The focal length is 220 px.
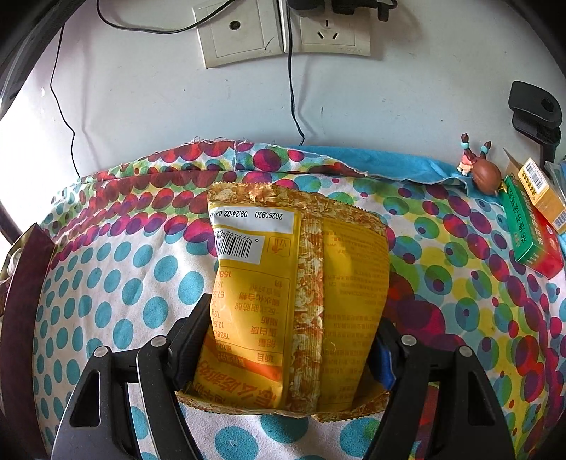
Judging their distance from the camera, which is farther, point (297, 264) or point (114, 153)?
point (114, 153)

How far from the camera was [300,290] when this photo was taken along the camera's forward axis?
3.32 inches

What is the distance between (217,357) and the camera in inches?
2.94

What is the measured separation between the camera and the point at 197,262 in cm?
15.6

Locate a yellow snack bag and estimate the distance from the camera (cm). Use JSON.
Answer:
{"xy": [283, 265], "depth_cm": 8.9}

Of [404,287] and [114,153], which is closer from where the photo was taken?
[404,287]

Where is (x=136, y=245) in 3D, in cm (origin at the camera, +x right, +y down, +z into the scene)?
(-14.1, 0.4, 17.7)

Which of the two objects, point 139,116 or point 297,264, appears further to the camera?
point 139,116

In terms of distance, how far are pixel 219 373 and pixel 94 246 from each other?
0.756 ft

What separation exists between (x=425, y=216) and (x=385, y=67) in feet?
0.501

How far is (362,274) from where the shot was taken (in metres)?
0.092

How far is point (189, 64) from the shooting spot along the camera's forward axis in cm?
16.4

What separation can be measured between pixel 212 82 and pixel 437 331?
29.7cm

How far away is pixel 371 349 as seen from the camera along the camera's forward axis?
3.21 inches

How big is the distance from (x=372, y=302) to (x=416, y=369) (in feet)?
0.123

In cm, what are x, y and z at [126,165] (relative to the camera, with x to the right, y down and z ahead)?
(-21.8, -10.6, 23.4)

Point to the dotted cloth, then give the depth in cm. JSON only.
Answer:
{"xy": [105, 265], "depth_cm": 16.5}

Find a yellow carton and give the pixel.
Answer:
(545, 195)

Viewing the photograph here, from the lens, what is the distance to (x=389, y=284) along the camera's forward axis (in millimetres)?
127

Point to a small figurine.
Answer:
(481, 170)

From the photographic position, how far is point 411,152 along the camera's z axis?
0.215 m
